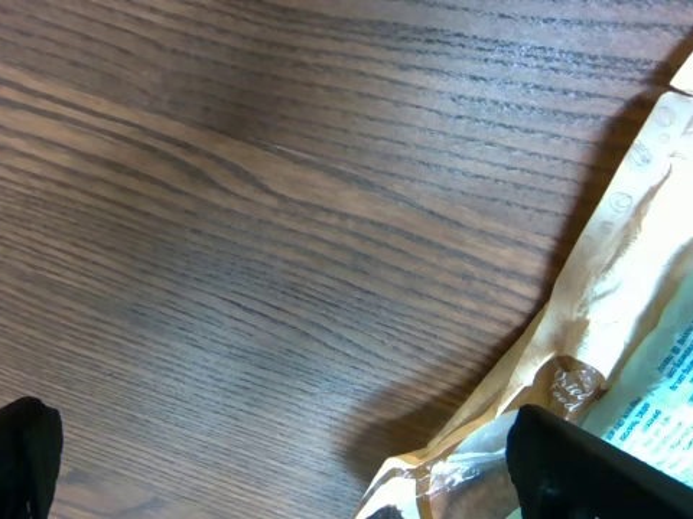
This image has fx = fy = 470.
1. How much more forward travel do the fingers need to be level with the beige packet?
[A] 4.9 cm
[B] 8.3 cm
[A]
2. Estimate how far the beige packet sits to the left or right of the gripper tips.
[A] left: 10.7 cm
[B] right: 10.7 cm
[B]
3. Teleop check: in the wrist view, should I jog up or down to line up with the beige packet, and how far?
[A] down: 2.8 cm
[B] up: 2.8 cm
[B]
